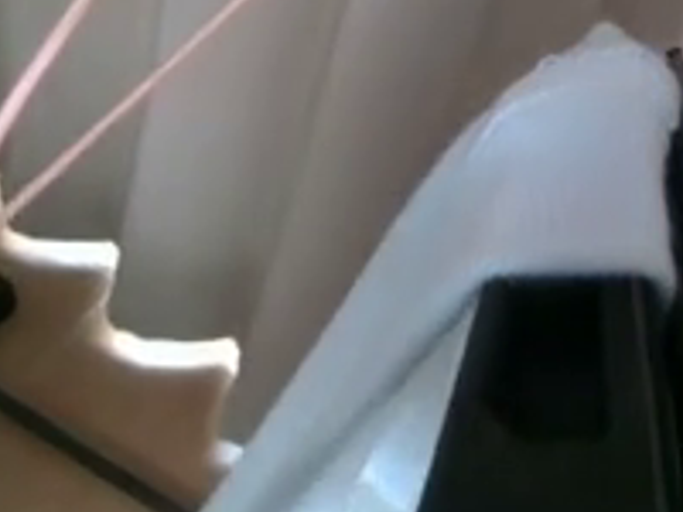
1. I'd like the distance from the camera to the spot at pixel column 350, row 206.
1.0m
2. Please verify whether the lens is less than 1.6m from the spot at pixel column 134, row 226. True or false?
true
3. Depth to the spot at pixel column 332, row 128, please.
0.9m
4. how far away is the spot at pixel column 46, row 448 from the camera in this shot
1.4m
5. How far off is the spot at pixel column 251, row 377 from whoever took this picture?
1.2m
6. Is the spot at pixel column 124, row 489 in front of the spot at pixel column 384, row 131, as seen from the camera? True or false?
false
